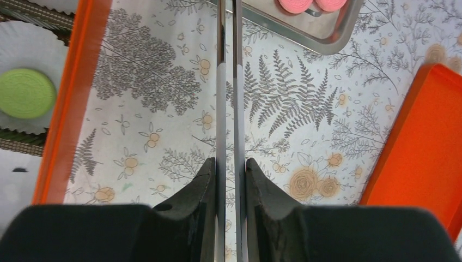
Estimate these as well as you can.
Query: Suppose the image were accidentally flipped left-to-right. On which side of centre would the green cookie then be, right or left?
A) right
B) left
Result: A) right
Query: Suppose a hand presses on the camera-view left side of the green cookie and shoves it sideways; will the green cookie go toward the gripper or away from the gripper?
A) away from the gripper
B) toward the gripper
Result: B) toward the gripper
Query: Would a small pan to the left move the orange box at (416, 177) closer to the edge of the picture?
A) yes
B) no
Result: A) yes
